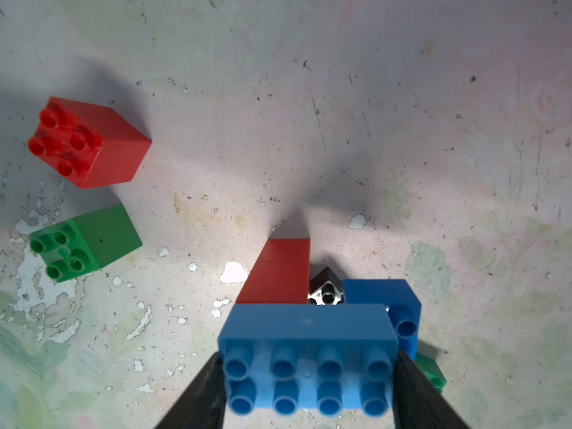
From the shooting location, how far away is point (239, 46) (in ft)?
0.510

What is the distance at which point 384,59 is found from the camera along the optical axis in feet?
0.483

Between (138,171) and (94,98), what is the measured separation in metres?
0.050

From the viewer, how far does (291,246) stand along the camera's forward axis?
164 millimetres

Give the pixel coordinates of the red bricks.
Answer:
[277,272]

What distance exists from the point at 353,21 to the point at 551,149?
14.9 centimetres

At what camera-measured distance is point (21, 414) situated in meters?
0.248

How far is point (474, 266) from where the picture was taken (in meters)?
0.169

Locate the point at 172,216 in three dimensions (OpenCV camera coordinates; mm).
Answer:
(-83, 2, 186)

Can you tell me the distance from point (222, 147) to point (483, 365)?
10.39 inches

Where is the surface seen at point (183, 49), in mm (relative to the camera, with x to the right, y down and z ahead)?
(-63, -96, 159)

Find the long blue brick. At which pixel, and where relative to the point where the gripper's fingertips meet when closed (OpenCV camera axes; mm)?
(307,356), offset (-1, -11, -18)

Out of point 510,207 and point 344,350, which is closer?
point 344,350

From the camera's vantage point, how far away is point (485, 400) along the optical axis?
195mm

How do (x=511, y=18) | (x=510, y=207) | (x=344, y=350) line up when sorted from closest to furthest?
(x=344, y=350)
(x=511, y=18)
(x=510, y=207)

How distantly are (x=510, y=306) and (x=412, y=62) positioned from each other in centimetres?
18.3

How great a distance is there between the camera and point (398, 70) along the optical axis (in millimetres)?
148

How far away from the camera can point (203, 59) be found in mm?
159

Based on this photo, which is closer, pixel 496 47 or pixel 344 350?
pixel 344 350
